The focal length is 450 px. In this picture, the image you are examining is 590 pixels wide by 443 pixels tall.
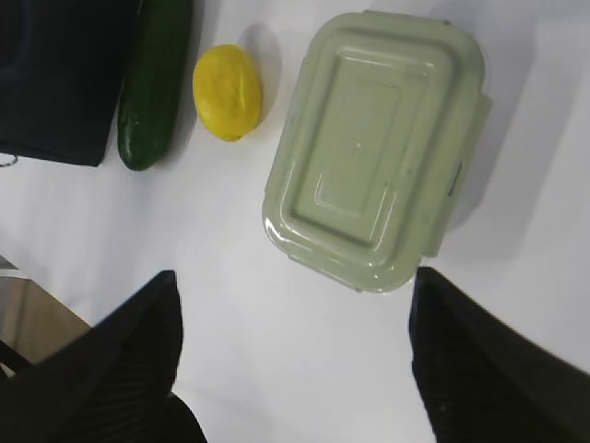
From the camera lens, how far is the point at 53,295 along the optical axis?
471 millimetres

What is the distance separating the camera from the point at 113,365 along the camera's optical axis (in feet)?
0.259

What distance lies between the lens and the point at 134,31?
1.219ft

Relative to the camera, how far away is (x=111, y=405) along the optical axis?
0.078 metres

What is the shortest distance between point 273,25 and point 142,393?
1.018ft

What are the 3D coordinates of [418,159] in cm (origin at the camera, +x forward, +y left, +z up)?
(23.1, -6.2, 2.3)

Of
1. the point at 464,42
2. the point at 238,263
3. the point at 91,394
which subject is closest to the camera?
the point at 91,394

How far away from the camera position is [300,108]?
0.266m

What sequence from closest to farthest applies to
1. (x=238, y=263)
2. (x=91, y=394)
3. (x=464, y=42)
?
(x=91, y=394) → (x=464, y=42) → (x=238, y=263)

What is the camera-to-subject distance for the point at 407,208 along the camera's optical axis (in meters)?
0.233

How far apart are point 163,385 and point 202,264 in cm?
27.4

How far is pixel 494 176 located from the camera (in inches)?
10.56

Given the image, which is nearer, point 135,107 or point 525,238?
point 525,238

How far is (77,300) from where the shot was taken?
45.1 cm

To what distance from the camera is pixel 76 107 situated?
0.382 metres

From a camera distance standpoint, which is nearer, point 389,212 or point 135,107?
point 389,212

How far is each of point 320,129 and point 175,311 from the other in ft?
0.554

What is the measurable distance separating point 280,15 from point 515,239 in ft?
0.755

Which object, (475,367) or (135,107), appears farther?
(135,107)

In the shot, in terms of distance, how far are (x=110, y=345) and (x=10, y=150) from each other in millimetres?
364

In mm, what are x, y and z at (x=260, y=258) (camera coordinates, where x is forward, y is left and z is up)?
(345, 28, -41)

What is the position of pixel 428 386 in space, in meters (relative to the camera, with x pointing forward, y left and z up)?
(0.107, -0.031, -0.043)

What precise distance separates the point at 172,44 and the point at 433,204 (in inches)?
9.91
